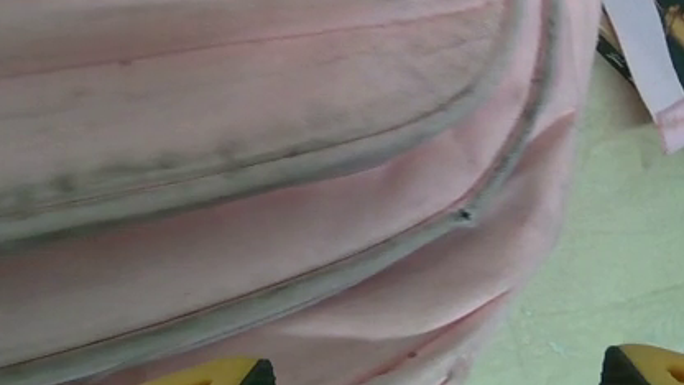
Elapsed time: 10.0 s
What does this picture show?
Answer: It shows a close-up of a soiled pink fabric item with grey piping, probably a bag, on a pale green surface, with gripper tips at the bottom.
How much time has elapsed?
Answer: 10.0 s
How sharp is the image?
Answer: Somewhat soft and blurry.
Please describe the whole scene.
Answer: A pink fabric item with grey piping, which looks like a bag, fills most of the view and has dark smudges and a small worn spot on it. It rests on a pale green surface, with a white and pink strap-like piece and something dark at the upper right. Two yellow and black gripper tips show at the bottom edge.
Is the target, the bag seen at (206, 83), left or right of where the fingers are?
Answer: Left
